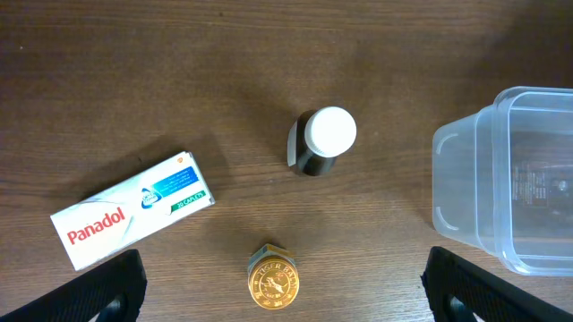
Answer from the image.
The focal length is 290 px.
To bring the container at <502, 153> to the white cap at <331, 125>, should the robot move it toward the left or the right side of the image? left
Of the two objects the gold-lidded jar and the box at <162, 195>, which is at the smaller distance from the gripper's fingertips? gold-lidded jar
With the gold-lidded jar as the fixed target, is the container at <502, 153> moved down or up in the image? down
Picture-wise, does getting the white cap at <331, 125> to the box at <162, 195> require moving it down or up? down
